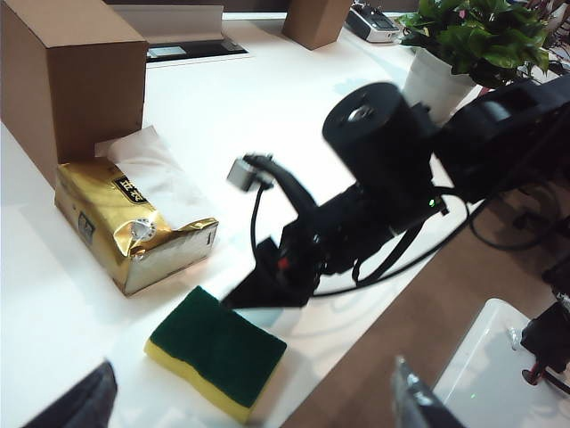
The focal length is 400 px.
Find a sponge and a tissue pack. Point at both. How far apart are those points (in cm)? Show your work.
Sponge: at (202, 342), depth ≈ 34.4 cm
Tissue pack: at (127, 235), depth ≈ 36.2 cm
Difference across the image ≈ 11.4 cm
Depth difference = 36.2 − 34.4 = 1.8 cm
Straight-line distance = √(difference across the image² + depth difference²) = √(11.4² + 1.8²) = 11.5 cm
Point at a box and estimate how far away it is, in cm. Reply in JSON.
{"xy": [313, 22], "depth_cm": 98.1}
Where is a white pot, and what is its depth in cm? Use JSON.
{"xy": [432, 86], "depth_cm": 86.9}
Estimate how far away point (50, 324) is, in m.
0.34
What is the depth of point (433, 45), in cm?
82.9
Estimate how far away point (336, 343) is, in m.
0.42
